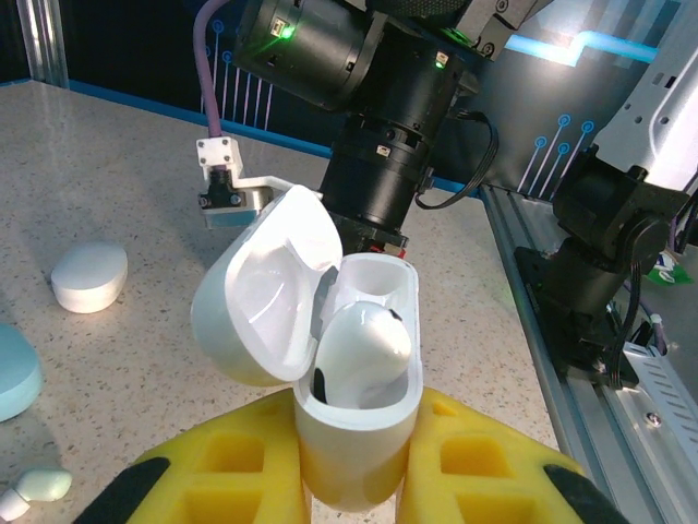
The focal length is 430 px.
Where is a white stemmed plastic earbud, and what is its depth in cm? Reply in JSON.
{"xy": [365, 341], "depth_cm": 7.2}
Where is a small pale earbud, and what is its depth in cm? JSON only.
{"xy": [44, 483], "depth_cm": 18.6}
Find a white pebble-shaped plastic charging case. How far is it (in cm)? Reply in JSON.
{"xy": [354, 469], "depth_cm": 7.3}
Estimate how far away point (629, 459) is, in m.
0.29
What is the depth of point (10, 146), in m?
0.45
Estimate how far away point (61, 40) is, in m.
0.67
